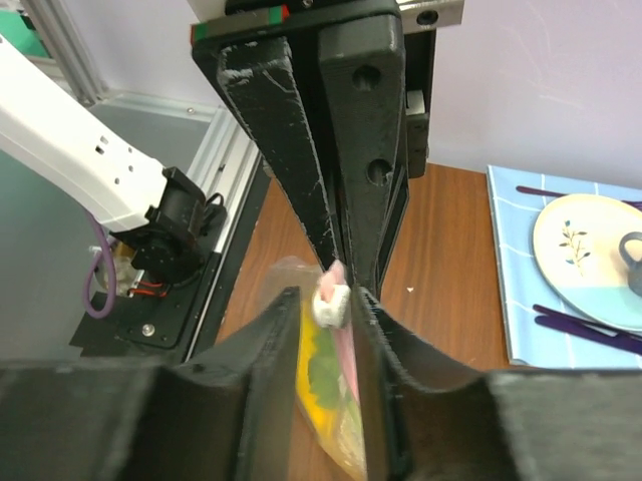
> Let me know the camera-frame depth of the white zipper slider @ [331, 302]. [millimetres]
~142 millimetres
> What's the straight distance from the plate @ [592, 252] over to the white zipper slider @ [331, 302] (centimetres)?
~53 centimetres
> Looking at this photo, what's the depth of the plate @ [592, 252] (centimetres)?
~53 centimetres
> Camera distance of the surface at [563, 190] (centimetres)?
~59 centimetres
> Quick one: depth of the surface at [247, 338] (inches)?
~4 inches
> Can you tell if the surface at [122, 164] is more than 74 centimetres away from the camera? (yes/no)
No
